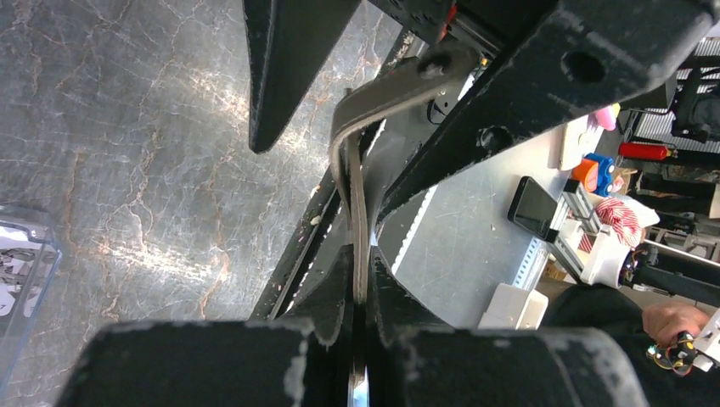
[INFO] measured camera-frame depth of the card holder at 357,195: 4.4 inches.
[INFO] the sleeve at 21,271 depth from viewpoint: 8.4 inches.
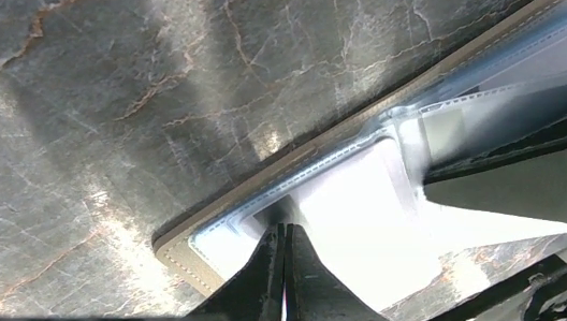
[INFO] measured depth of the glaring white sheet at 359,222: 6.5 inches.
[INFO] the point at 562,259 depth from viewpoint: 12.2 inches.
